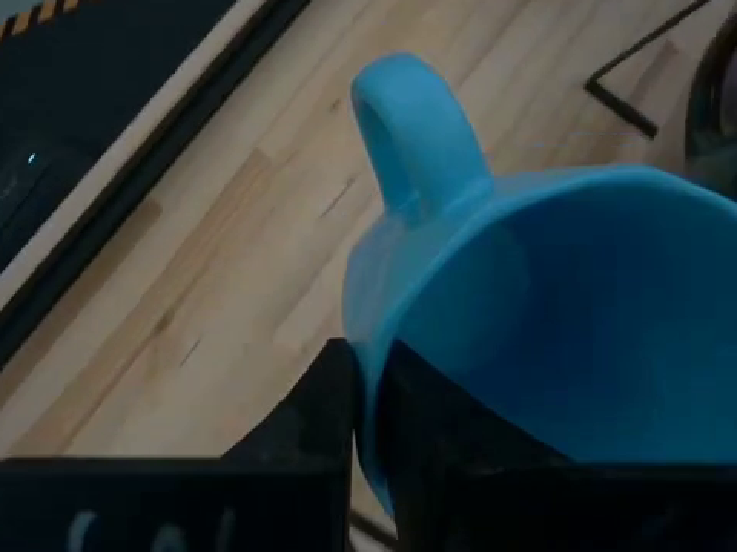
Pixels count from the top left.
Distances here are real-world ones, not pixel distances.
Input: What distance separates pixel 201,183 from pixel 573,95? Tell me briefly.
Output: Approximately 306mm.
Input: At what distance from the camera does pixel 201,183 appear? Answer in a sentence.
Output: That's 347mm.
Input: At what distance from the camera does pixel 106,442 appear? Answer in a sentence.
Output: It's roughly 322mm from the lens.
